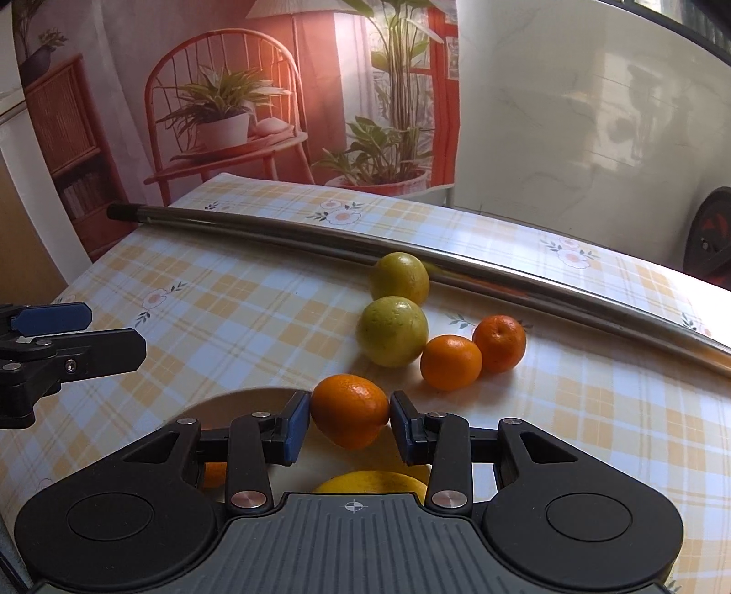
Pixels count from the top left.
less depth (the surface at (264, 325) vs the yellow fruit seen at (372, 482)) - the yellow fruit seen at (372, 482)
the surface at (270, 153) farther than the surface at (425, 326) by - 24.3 in
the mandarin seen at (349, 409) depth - 5.0 in
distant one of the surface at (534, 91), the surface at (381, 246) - the surface at (534, 91)
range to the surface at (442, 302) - 11.0 in
